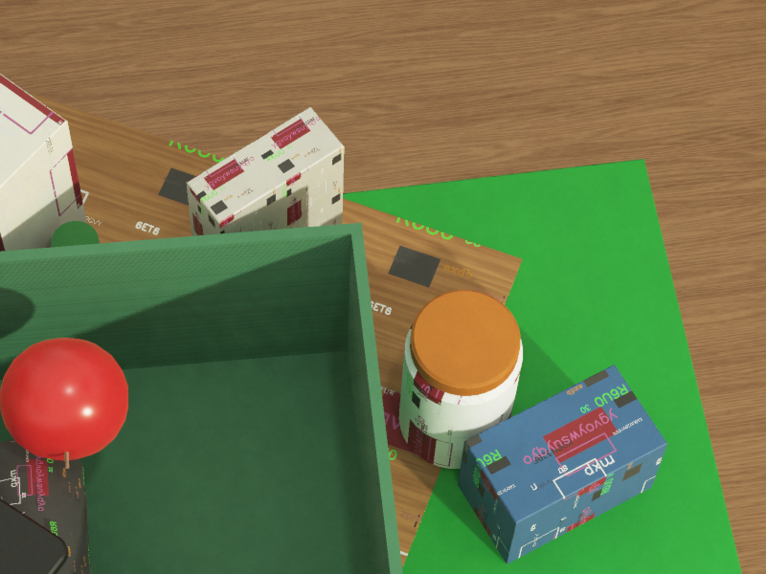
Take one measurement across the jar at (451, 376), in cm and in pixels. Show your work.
Physical size ≈ 7.2 cm
Opposite edges: (403, 367), (515, 390)
Apparent size = √((515 − 403)² + (390 − 367)²) = 114 px
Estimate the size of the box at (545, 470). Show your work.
Physical size ≈ 13.2 cm
Opposite edges: (473, 509), (648, 416)
Apparent size = √((648 − 473)² + (509 − 416)²) = 198 px
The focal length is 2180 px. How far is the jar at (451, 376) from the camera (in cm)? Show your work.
Distance from the camera = focal length × physical size / apparent size = 2180 × 7.2 / 114 = 137.7 cm
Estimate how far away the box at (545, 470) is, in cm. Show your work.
Distance from the camera = focal length × physical size / apparent size = 2180 × 13.2 / 198 = 145.3 cm
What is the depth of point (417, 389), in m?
1.369
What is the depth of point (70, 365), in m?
1.291
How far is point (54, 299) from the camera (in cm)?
137.8
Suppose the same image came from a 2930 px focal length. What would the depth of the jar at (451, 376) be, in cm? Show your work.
Distance from the camera = focal length × physical size / apparent size = 2930 × 7.2 / 114 = 185.1 cm
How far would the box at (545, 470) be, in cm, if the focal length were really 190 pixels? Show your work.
Distance from the camera = focal length × physical size / apparent size = 190 × 13.2 / 198 = 12.7 cm
